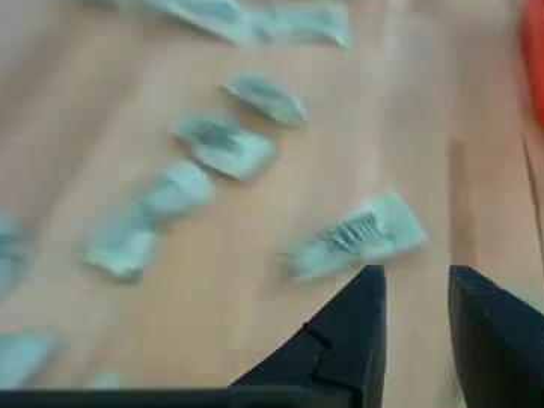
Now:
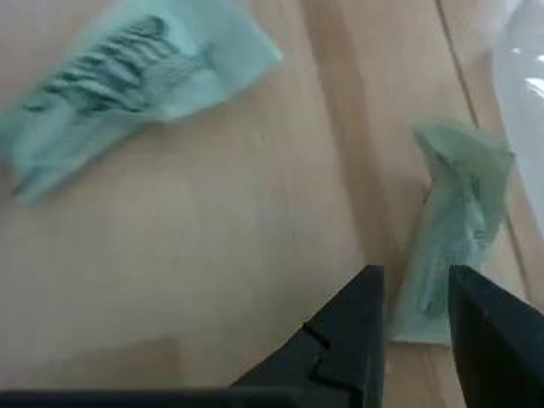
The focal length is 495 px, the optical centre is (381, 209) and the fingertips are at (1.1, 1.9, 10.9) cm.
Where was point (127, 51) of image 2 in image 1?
[355, 227]
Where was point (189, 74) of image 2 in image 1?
[379, 241]
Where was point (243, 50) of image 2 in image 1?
[408, 233]
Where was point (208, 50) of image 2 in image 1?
[391, 231]
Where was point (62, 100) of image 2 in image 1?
[324, 242]
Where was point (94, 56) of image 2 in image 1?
[341, 226]
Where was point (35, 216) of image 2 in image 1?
[297, 291]
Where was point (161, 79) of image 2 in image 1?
[367, 241]
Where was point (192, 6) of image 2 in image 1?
[389, 213]
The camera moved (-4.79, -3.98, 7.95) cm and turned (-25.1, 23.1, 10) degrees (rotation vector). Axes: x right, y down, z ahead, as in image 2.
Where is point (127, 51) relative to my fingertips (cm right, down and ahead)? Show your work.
In image 1: (355, 227)
Lens distortion: small
Without the rotation = (355, 227) rotated by (25.1, -23.1, -10) degrees = (106, 11)
Parallax in y = 11 - 51 = -40 px
Pixels from centre = 11 - 209 = -198 px
Depth = (focal length * move down - pixels from centre * move ahead) / parallax = (495 * (-3.98) - (-198) * 7.95) / (-40) = (-1970.1 - (-1574.1)) / (-40) = -396 / (-40) = 9.9 cm
Right of the camera = (x - centre x) * depth / focal length = (127 - 381) * 9.9 / 495 = -5.1 cm
Down from the camera = (y - centre y) * depth / focal length = (51 - 209) * 9.9 / 495 = -3.2 cm
From the fingertips = (right, down, depth) - fingertips = (-5.1, -3.2, 9.9) - (1.1, 1.9, 10.9) = (-6.2, -5.1, -1.0) cm
Between the fingers? no
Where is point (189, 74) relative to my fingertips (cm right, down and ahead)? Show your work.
In image 1: (379, 241)
Lens distortion: small
Without the rotation = (379, 241) rotated by (25.1, -23.1, -10) degrees = (142, 25)
Parallax in y = 25 - 74 = -49 px
Pixels from centre = 25 - 209 = -184 px
Depth = (focal length * move down - pixels from centre * move ahead) / parallax = (495 * (-3.98) - (-184) * 7.95) / (-49) = (-1970.1 - (-1462.8)) / (-49) = -507.3 / (-49) = 10.4 cm
Right of the camera = (x - centre x) * depth / focal length = (189 - 381) * 10.4 / 495 = -4.0 cm
Down from the camera = (y - centre y) * depth / focal length = (74 - 209) * 10.4 / 495 = -2.8 cm
From the fingertips = (right, down, depth) - fingertips = (-4.0, -2.8, 10.4) - (1.1, 1.9, 10.9) = (-5.1, -4.7, -0.5) cm
Between the fingers? no
